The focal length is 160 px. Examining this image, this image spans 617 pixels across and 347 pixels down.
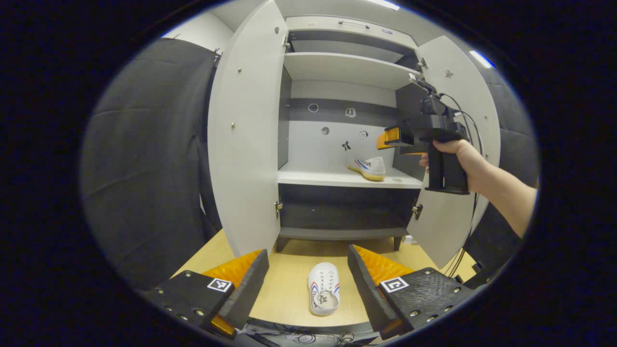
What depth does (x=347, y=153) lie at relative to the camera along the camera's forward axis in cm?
62.5

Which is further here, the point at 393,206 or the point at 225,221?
the point at 393,206

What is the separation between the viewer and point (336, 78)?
50.6 cm

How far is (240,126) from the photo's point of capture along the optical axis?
215 millimetres

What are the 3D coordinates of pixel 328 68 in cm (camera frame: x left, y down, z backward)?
(-7.5, -43.8, -42.6)

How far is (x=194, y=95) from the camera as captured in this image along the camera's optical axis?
0.572m

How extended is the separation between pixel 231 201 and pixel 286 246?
44.4 cm

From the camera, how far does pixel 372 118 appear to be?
0.566 meters

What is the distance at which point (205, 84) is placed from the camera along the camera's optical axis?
0.568 meters

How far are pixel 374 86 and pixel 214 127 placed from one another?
65.7 centimetres

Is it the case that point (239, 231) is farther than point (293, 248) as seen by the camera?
No

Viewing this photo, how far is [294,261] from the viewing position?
468 millimetres

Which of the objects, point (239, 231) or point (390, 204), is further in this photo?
point (390, 204)

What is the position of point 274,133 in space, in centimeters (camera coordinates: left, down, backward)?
(8.7, -12.5, -38.9)

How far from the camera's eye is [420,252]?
447 millimetres

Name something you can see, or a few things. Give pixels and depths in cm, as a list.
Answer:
- floor (289,288): 34.1 cm
- cabinet (337,144): 61.6 cm

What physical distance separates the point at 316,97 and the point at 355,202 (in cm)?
56.7

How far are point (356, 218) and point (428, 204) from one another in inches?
11.36
